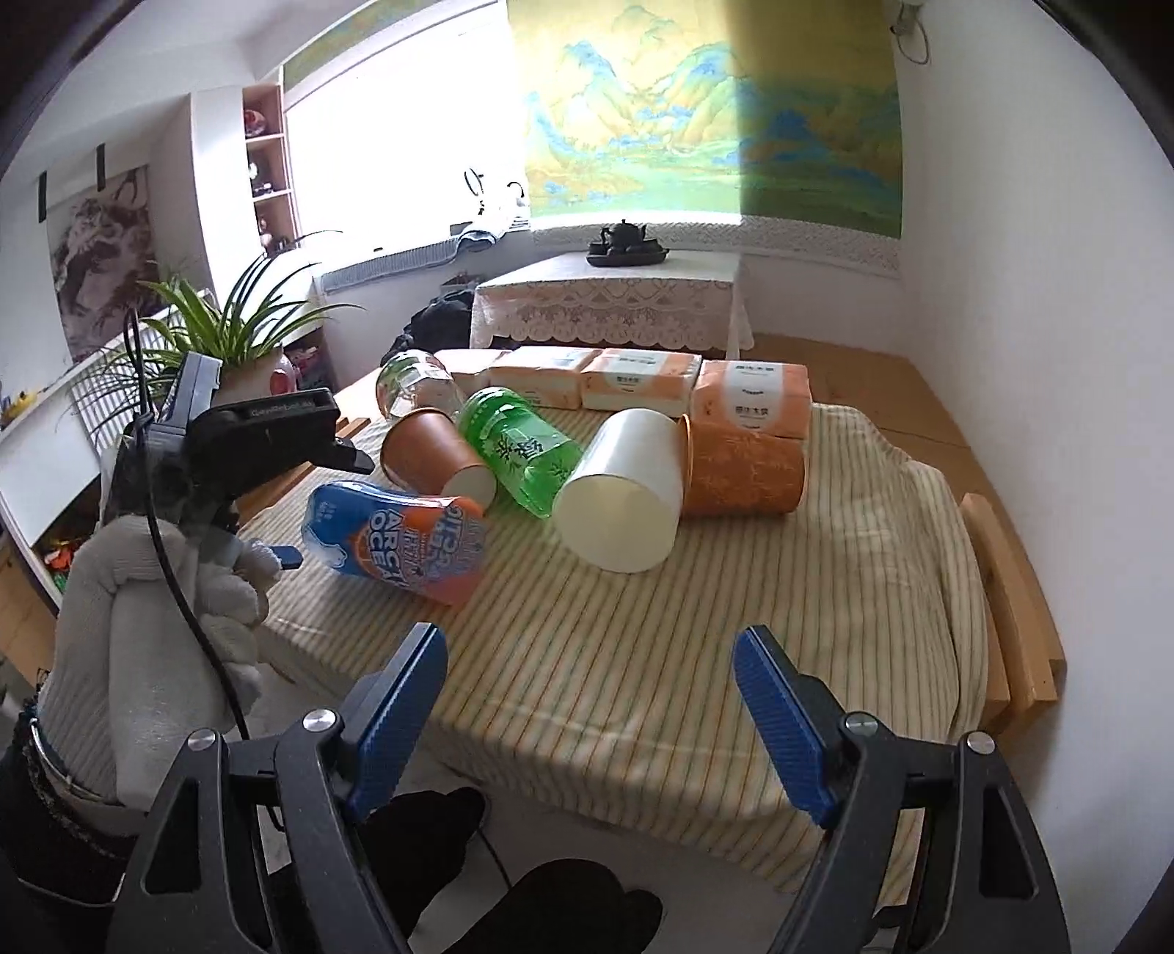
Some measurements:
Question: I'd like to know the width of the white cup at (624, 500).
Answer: Something like 6.6 centimeters.

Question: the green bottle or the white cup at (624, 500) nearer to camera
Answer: The nearer one is the white cup.

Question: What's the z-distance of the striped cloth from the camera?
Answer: Approximately 23.2 centimeters.

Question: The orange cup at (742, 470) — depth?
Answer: Around 28.1 centimeters.

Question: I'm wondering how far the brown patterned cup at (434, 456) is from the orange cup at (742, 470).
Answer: Around 21.3 centimeters.

